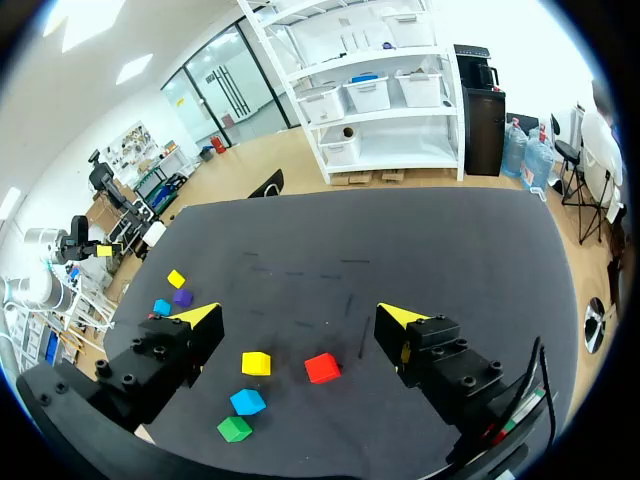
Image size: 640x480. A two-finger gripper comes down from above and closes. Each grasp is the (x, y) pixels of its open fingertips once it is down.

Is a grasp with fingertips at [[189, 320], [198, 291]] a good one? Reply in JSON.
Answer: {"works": false, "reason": "misses"}

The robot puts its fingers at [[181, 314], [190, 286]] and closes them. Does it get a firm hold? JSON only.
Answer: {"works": true}

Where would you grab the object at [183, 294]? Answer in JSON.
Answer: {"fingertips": [[179, 310], [191, 289]]}

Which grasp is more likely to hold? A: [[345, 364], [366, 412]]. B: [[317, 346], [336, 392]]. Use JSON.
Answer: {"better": "B", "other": "slips"}

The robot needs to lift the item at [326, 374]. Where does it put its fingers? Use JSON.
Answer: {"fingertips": [[306, 377], [344, 361]]}

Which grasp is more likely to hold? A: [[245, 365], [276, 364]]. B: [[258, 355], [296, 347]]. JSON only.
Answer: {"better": "A", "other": "finger_hits_object"}

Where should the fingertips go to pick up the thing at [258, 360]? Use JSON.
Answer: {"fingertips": [[264, 382], [266, 348]]}

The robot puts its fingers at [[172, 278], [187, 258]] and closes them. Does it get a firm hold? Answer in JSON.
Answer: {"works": false, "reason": "misses"}

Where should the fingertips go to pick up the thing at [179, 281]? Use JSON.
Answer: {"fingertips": [[171, 292], [187, 270]]}

